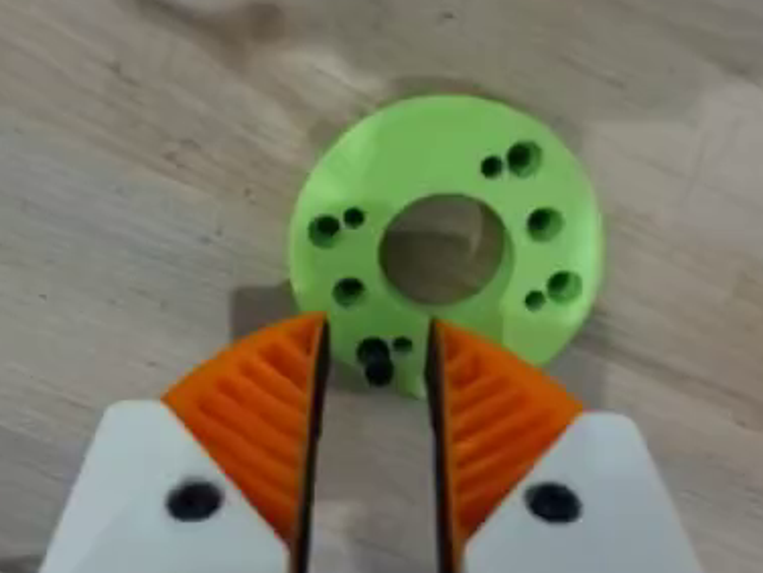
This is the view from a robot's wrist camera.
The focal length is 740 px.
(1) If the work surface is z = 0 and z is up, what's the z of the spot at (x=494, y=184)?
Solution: It's 22 millimeters up.
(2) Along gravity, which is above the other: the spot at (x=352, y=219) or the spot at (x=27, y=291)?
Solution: It's the spot at (x=352, y=219).
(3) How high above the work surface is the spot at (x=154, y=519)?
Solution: It's 136 millimeters up.
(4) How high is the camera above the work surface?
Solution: The camera is at 233 millimeters.
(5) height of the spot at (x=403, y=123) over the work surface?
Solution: It's 30 millimeters up.
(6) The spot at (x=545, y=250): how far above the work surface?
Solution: Its height is 21 millimeters.
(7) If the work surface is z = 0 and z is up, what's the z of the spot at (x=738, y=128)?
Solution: Its height is 0 millimeters.
